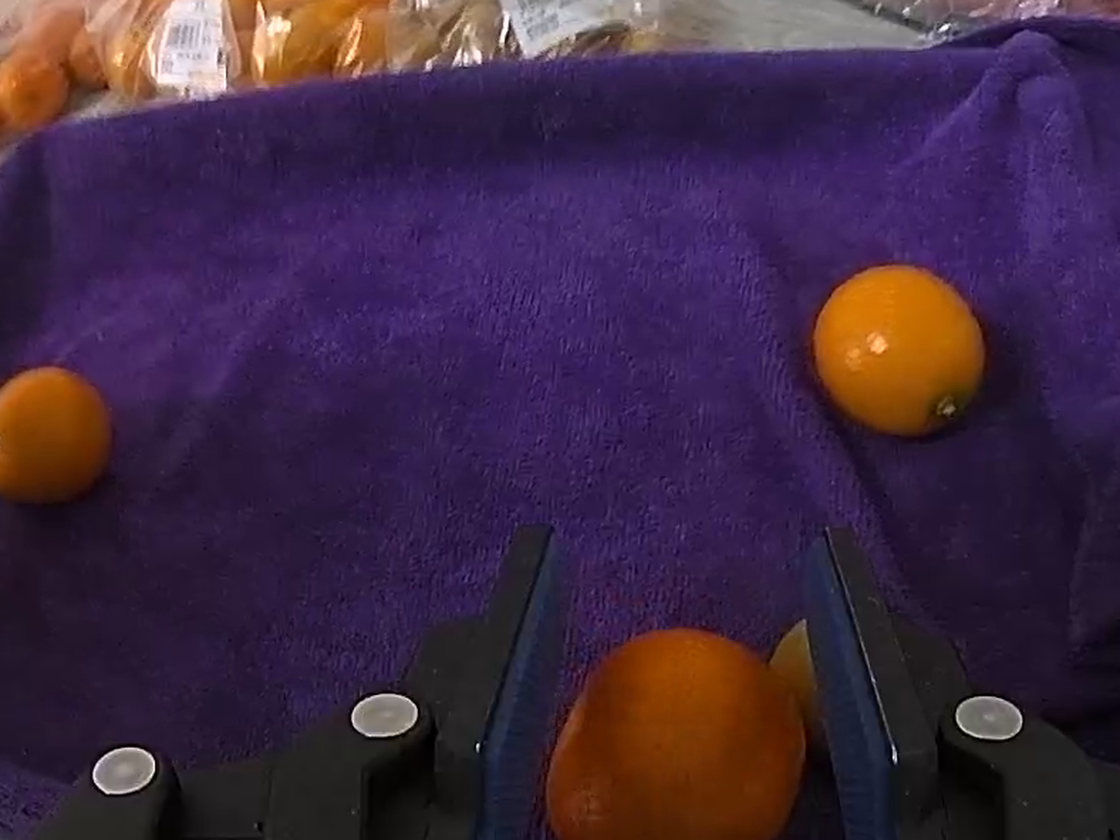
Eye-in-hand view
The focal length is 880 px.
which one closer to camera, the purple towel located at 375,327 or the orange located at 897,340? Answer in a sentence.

The orange is nearer.

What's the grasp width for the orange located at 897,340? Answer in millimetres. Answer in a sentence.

I'd put it at 34 mm.

